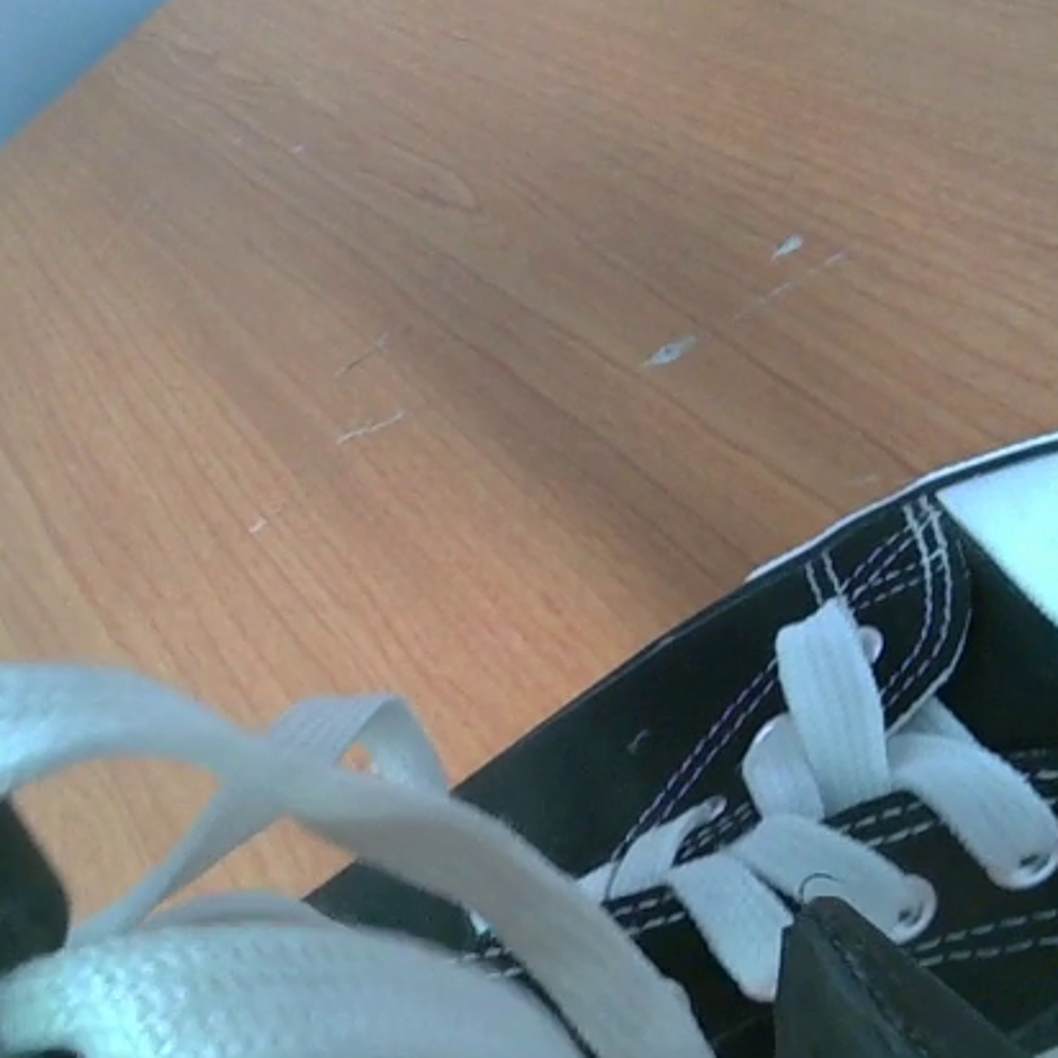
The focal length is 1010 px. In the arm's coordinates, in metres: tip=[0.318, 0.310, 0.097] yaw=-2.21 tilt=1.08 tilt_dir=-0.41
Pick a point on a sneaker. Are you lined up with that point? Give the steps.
Sneaker: pixel (1020, 715)
Spot straight below the gripper: (528, 953)
Offset right in the image ~ 0.051 m
Offset up in the image ~ 0.034 m
Image right, in the arm's axes = (cos(yaw), sin(yaw)) = (cos(-2.21), sin(-2.21)) = (-0.597, -0.803)
Image up, in the arm's axes = (-sin(yaw), cos(yaw)) = (0.803, -0.597)
Move = offset right * image right + offset up * image up = 0.051 * (-0.597, -0.803) + 0.034 * (0.803, -0.597) = (-0.003, -0.061) m
Target = tip + move = (0.318, 0.310) + (-0.003, -0.061) = (0.315, 0.249) m
Distance to move = sqrt((-0.003)**2 + (-0.061)**2) = 0.061 m
Lined up (within 0.02 m)? 0.061 >= 0.02, so no
